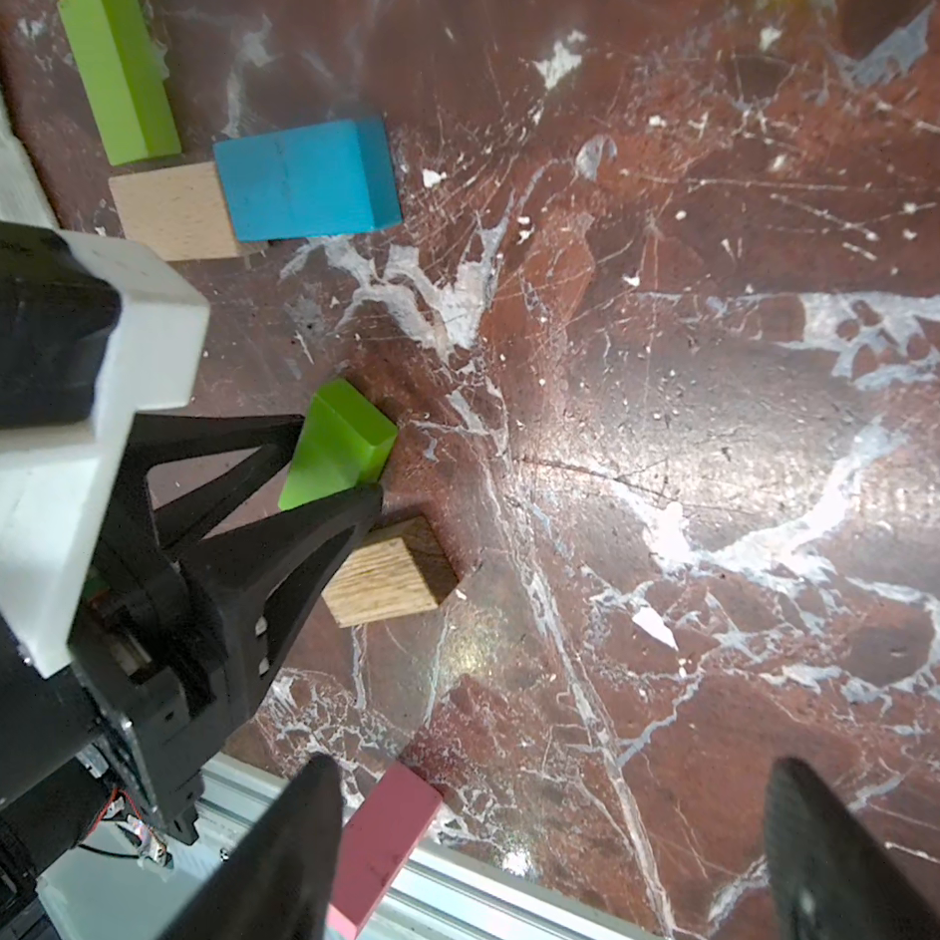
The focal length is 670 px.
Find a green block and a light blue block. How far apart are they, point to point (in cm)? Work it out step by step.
Green block: at (103, 20), depth ≈ 22.0 cm
Light blue block: at (303, 182), depth ≈ 20.4 cm
Offset across the image ≈ 9.0 cm
Depth offset = 22.0 - 20.4 = 1.6 cm
Distance = sqrt(offset across the image^2 + depth offset^2) = sqrt(9.0^2 + 1.6^2) = 9.1 cm
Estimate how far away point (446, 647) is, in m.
0.275
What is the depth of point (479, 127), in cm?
18.8
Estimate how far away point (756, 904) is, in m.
0.247
